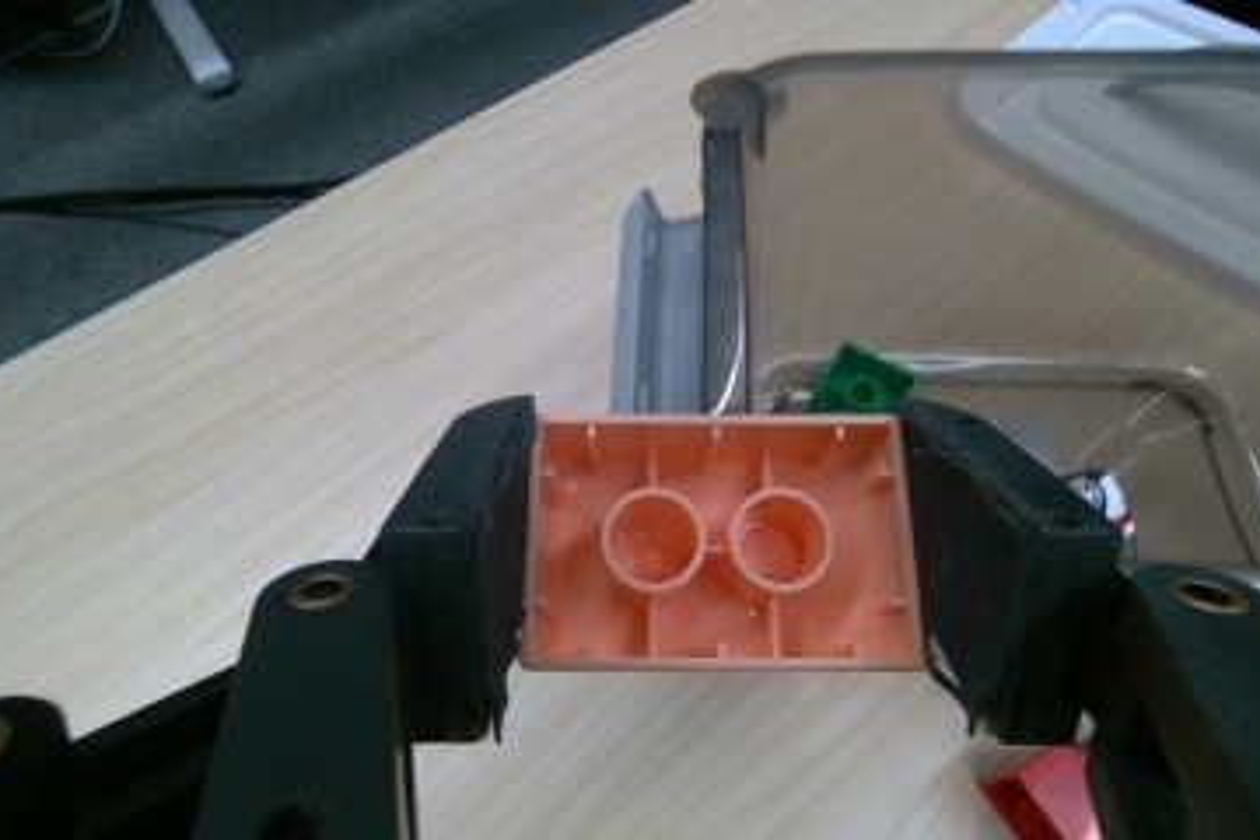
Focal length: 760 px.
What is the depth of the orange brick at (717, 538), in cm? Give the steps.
Real span ≈ 3.1 cm
Edges: (717, 418), (717, 666)
Span in the image = 666 - 418 = 248 px
Distance = focal length × real span / span in the image = 760 × 3.1 / 248 = 9.5 cm
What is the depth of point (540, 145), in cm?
40.0
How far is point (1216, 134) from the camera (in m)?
0.372
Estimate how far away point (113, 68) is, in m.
1.499
